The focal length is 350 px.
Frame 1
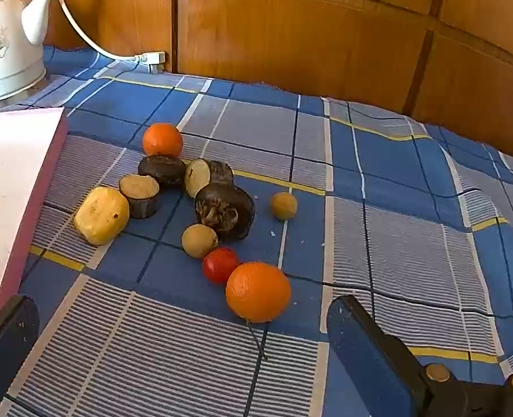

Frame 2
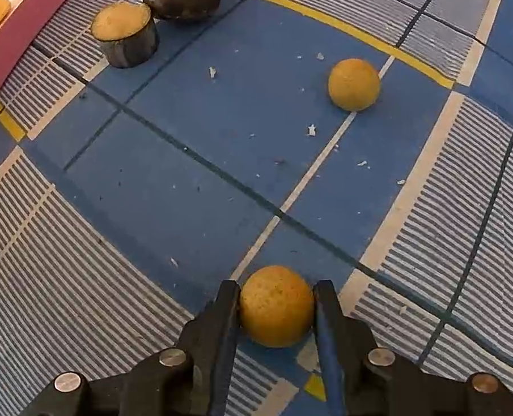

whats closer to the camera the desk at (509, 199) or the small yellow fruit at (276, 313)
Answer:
small yellow fruit
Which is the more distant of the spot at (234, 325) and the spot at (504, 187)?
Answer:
spot at (504, 187)
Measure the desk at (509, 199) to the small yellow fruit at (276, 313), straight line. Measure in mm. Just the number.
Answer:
119
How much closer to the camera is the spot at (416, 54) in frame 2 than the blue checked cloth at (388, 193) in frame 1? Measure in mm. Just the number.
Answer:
203
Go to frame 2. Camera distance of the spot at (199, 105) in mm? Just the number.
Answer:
158
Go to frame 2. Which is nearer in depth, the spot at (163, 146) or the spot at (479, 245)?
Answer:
spot at (479, 245)
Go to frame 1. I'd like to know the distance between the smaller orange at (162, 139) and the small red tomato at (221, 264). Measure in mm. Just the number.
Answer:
146
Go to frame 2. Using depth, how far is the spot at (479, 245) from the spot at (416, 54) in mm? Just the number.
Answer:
107
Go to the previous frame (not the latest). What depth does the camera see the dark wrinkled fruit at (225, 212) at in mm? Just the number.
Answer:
261
